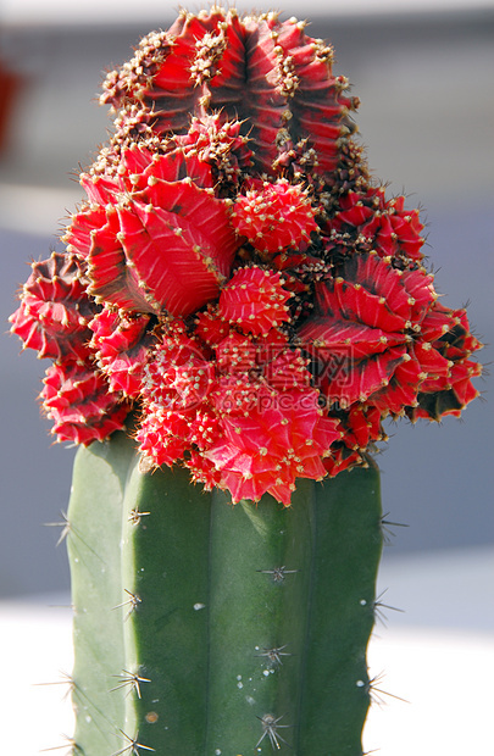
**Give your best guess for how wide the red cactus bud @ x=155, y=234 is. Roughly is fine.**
approx. 3 cm

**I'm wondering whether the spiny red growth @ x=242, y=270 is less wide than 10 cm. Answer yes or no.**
yes

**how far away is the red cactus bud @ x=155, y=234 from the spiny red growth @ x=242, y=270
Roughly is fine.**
approx. 2 cm

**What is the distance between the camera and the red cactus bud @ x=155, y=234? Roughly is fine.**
approx. 18 cm

